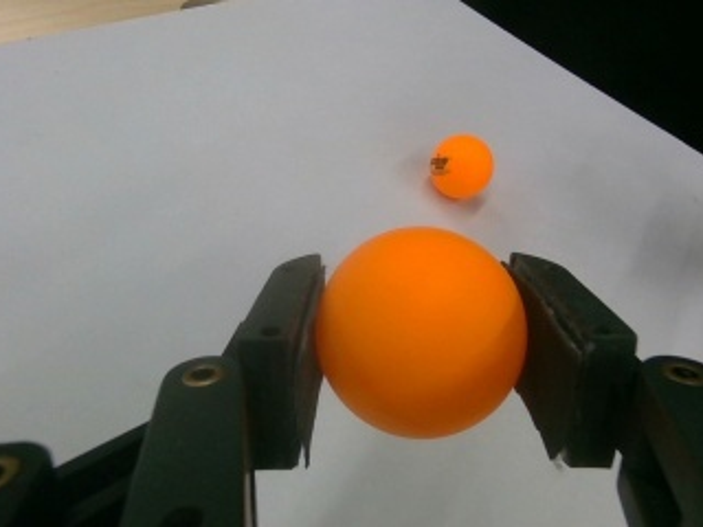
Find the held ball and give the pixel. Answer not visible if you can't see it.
column 420, row 330
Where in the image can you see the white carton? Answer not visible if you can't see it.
not visible
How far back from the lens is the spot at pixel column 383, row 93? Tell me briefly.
It's 363 mm away.
